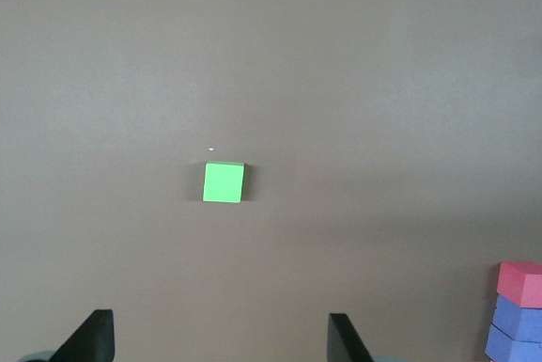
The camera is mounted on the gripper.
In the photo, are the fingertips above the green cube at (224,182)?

No.

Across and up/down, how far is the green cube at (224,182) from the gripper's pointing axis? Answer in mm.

23 mm left, 43 mm up.

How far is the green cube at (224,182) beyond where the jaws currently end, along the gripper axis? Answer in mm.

About 420 mm.

